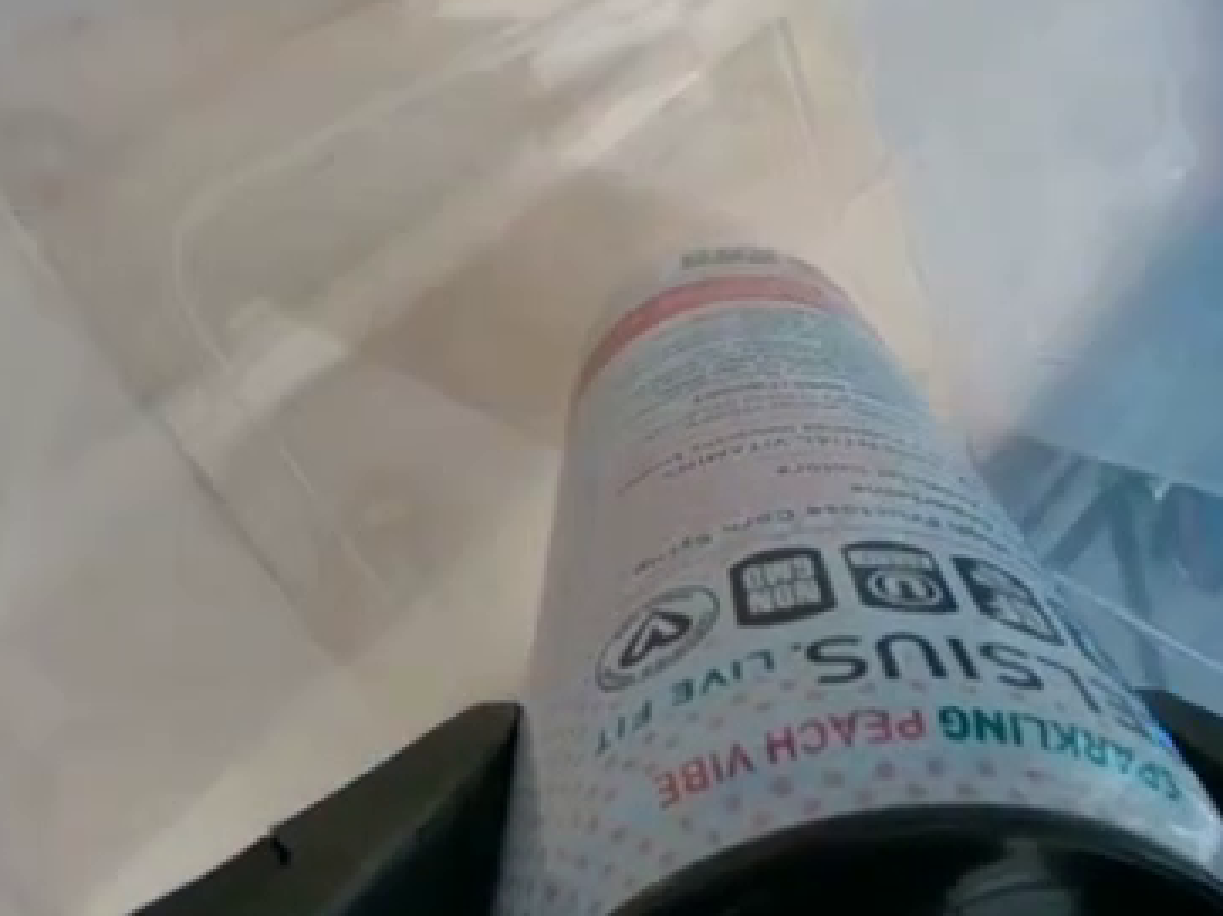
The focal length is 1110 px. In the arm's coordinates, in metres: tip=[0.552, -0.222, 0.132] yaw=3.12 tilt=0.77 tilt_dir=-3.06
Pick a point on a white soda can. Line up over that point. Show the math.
White soda can: pixel (815, 539)
Spot straight below the gripper: (293, 532)
Error right in the picture ~ -0.006 m, ignoring height (the point only appears right of the landing spot because of the viewpoint)
Error up in the picture ~ 0.024 m
Picture right, in the arm's axes = (cos(yaw), sin(yaw)) = (cos(3.12), sin(3.12)) = (-1.000, 0.022)
Picture up, in the arm's axes = (-sin(yaw), cos(yaw)) = (-0.022, -1.000)
Move = error right * picture right + error up * picture up = -0.006 * (-1.000, 0.022) + 0.024 * (-0.022, -1.000) = (0.005, -0.024) m
Goal = tip + move = (0.552, -0.222) + (0.005, -0.024) = (0.557, -0.246) m
Length of the move = sqrt(0.005**2 + (-0.024)**2) = 0.025 m
Lined up to begin with (within 0.02 m)? 0.025 >= 0.02, so no
